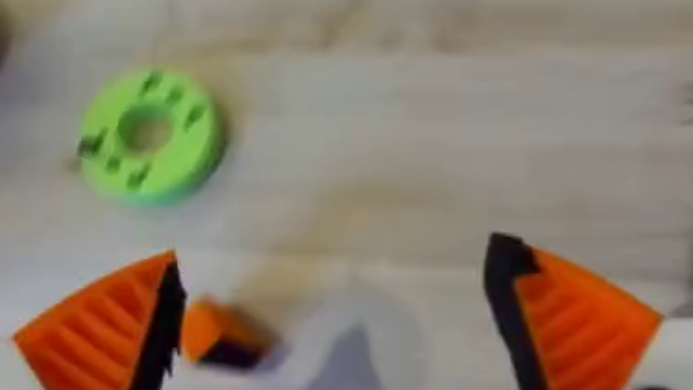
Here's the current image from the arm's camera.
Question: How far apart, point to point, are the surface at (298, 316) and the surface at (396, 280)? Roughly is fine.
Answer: 6 cm.

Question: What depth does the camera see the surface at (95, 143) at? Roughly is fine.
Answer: 42 cm.

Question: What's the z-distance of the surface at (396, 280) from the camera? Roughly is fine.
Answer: 39 cm.

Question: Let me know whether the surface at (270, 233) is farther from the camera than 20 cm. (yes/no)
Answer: Yes.

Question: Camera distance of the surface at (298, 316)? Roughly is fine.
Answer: 39 cm.

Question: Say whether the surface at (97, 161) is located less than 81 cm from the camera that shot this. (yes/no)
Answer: Yes.

